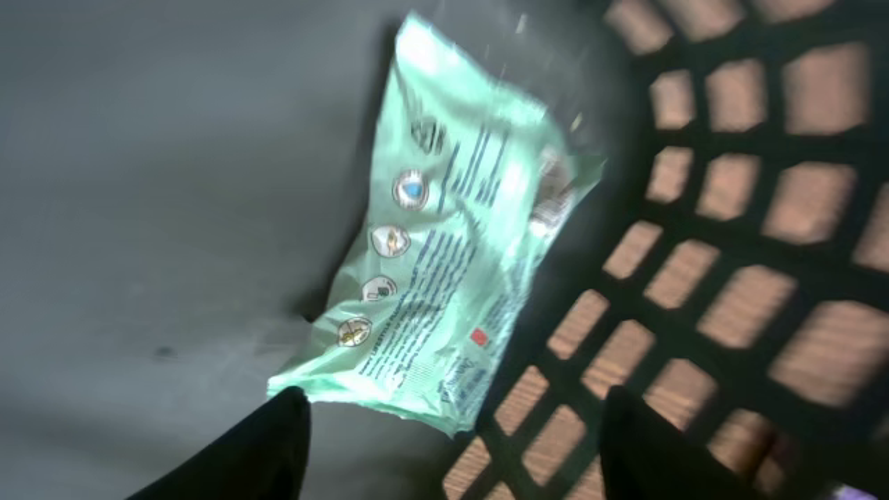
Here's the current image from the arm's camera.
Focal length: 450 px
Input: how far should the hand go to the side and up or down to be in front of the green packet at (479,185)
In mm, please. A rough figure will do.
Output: right: 11, then up: 29
